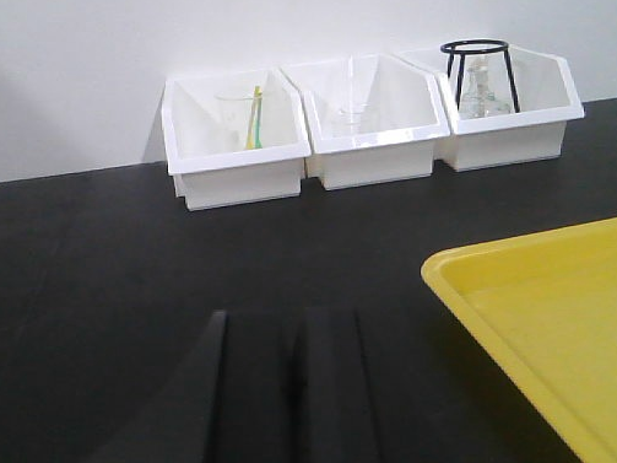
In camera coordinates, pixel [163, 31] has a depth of 31.1 inches.
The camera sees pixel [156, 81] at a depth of 32.0 inches.
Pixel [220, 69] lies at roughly 32.5 inches from the camera.
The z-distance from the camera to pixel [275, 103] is 28.2 inches.
